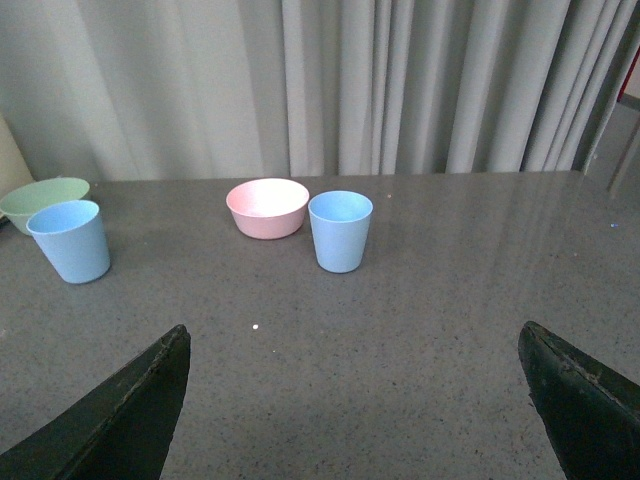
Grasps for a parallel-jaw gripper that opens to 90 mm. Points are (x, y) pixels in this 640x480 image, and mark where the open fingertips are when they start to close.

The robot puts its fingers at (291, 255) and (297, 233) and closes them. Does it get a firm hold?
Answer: No

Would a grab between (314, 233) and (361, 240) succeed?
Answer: No

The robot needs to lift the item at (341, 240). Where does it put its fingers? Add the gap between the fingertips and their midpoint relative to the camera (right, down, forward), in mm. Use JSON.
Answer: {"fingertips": [[302, 237], [377, 240]], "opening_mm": 89, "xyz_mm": [23, -7, 473]}

